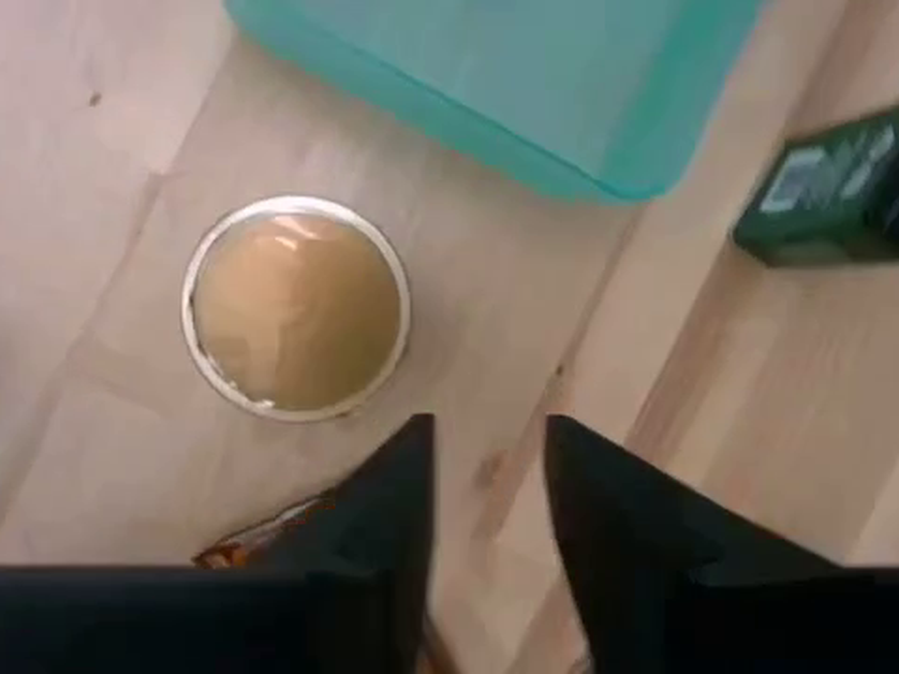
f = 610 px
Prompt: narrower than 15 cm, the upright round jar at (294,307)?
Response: yes

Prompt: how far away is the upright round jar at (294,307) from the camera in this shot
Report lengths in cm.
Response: 26.3 cm

